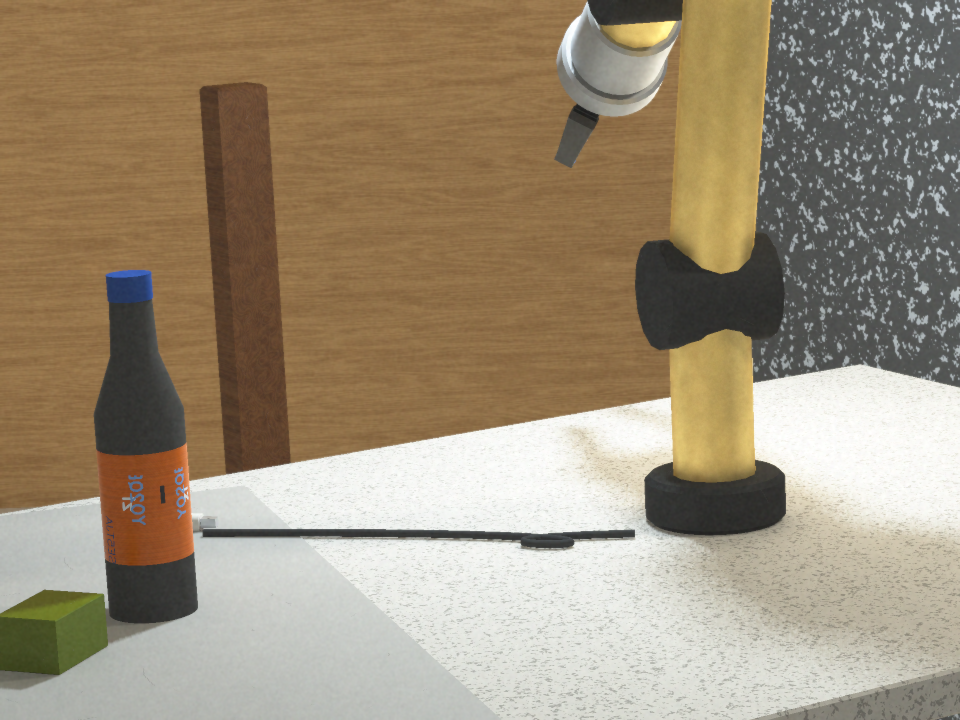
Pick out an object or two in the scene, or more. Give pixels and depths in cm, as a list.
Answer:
- bottle [142,466]: 168.9 cm

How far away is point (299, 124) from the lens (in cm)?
527.9

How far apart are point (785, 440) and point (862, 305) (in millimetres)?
804

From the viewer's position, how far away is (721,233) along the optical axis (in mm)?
1825

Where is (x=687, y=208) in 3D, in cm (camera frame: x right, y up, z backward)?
(14.7, 10.8, -182.6)

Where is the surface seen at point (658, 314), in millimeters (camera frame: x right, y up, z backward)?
(129, 33, -1858)

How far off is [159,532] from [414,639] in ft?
0.620

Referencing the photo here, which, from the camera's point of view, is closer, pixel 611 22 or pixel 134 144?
pixel 611 22

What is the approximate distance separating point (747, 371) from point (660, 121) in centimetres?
340.7

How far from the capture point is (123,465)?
1690 mm

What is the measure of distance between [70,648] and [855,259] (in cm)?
149.6

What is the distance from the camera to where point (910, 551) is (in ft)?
5.891

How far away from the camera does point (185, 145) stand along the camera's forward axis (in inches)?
208.68

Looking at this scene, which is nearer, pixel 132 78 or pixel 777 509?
pixel 777 509

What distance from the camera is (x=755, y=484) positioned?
1862 mm

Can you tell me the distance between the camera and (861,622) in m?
1.640

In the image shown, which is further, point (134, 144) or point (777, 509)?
point (134, 144)

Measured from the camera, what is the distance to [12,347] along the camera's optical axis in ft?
17.733
